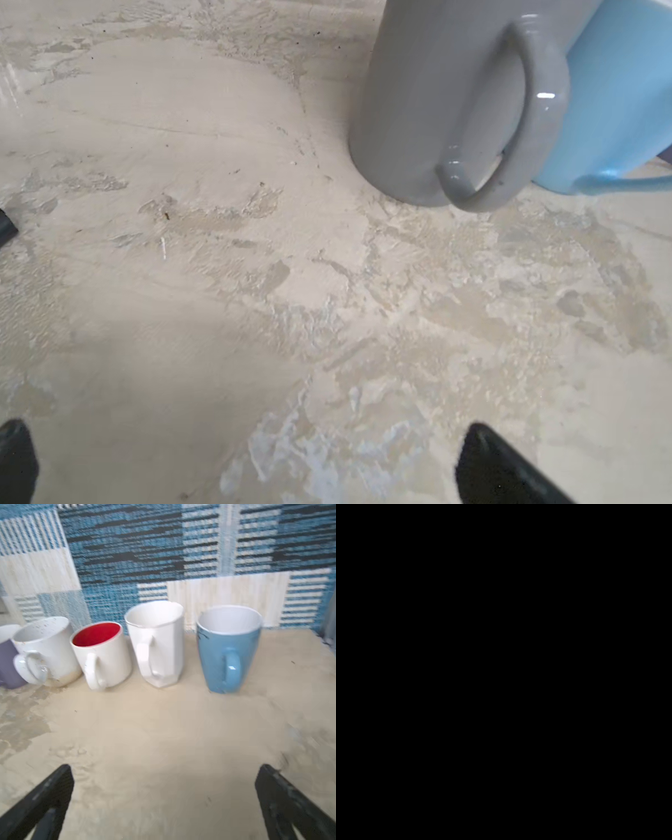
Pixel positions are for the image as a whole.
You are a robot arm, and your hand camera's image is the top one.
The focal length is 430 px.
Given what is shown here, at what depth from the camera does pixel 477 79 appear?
0.18m

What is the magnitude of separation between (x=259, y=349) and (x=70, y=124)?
0.17 meters

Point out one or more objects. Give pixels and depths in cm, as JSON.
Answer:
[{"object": "grey mug", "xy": [458, 50], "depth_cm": 17.6}]

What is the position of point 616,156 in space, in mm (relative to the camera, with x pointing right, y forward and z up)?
(136, 243, 47)

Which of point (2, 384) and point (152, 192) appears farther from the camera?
point (152, 192)

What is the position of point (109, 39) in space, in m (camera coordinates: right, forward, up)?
(-0.164, 0.273, 0.144)

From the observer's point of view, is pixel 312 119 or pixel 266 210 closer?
pixel 266 210

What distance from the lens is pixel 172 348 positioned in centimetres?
17.3

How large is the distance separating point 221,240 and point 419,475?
0.397 ft

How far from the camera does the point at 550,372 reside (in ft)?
0.69

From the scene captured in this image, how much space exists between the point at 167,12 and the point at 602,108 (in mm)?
290

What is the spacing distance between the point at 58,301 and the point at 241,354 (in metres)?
0.08

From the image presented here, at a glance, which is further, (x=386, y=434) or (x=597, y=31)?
(x=597, y=31)

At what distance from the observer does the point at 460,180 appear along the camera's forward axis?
0.702 feet

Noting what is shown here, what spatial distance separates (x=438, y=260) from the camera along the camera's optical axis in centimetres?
23.0

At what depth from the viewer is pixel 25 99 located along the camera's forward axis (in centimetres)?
22.6

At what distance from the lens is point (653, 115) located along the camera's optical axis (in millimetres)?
218

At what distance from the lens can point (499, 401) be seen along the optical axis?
19.8 centimetres
